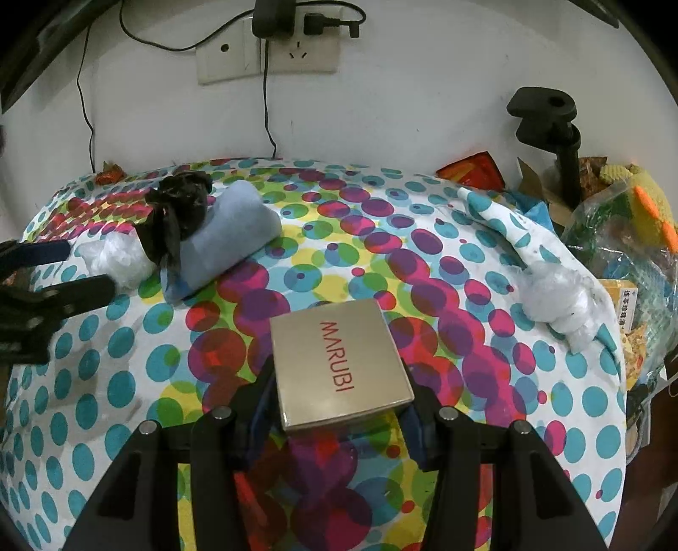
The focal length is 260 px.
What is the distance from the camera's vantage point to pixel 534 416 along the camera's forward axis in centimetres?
10.6

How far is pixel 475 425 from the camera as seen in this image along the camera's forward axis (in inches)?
2.58

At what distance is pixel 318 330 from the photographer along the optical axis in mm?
93

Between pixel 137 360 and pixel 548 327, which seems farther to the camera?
pixel 548 327

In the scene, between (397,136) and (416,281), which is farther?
(397,136)

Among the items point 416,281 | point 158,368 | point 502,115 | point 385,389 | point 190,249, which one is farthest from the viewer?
point 502,115

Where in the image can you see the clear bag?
(115,259)

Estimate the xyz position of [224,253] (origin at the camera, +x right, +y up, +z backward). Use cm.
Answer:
(-7.0, 2.5, -15.4)

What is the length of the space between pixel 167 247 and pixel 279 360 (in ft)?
0.349

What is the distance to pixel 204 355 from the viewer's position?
12.9 cm

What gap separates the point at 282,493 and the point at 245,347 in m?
0.079

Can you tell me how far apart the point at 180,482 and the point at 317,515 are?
66 millimetres

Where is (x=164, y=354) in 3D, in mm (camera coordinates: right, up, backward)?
(-100, -36, -126)

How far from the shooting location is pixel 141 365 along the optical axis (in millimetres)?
119

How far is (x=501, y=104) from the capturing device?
194 mm

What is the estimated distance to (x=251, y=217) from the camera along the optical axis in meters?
0.157

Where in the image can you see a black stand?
(551,127)

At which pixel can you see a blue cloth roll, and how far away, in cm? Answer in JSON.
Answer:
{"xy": [231, 244], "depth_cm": 15.5}

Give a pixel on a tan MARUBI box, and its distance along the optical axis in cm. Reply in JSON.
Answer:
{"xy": [339, 363], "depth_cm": 8.5}

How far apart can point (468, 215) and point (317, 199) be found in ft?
0.488

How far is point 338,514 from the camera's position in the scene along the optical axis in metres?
0.082
